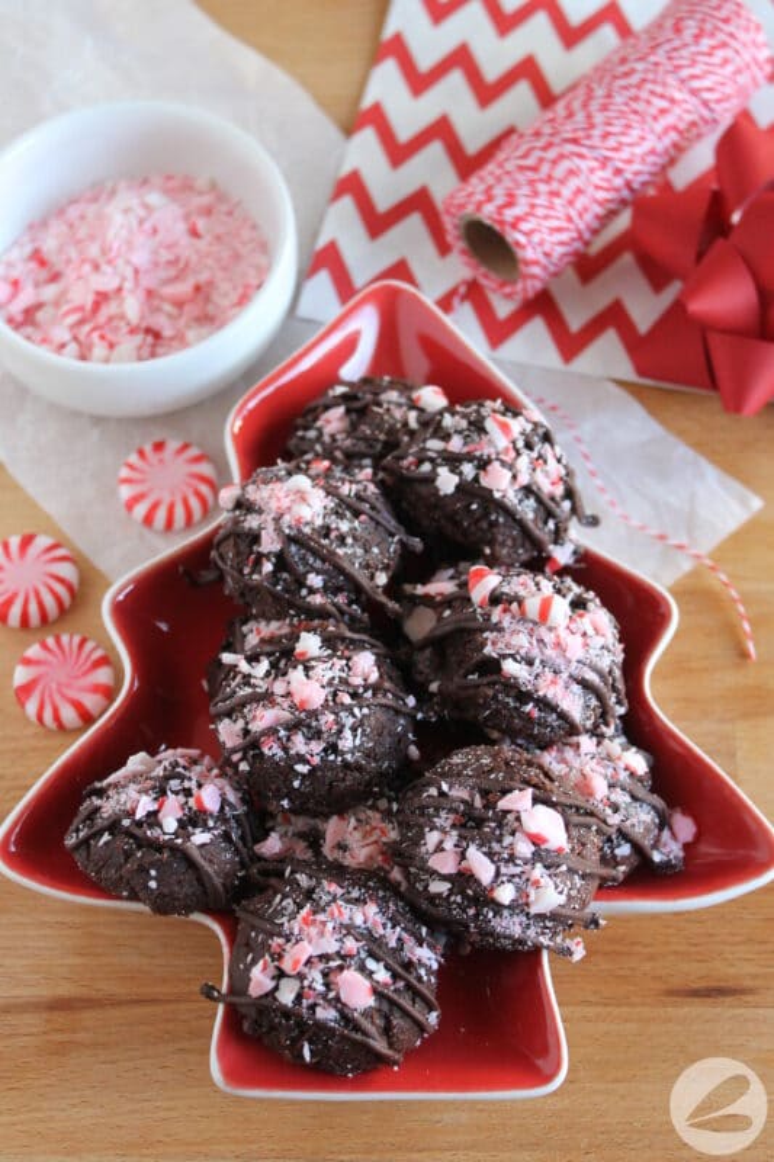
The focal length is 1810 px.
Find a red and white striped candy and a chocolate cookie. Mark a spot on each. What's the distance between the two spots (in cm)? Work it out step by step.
Red and white striped candy: pixel (64, 681), depth ≈ 46.0 cm
Chocolate cookie: pixel (333, 969), depth ≈ 37.8 cm
Difference in the image plane ≈ 9.0 cm
Depth difference = 46.0 − 37.8 = 8.2 cm
Total distance = √(difference in the image plane² + depth difference²) = √(9.0² + 8.2²) = 12.2 cm
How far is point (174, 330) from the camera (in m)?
0.484
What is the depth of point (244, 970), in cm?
38.4
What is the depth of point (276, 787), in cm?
39.7
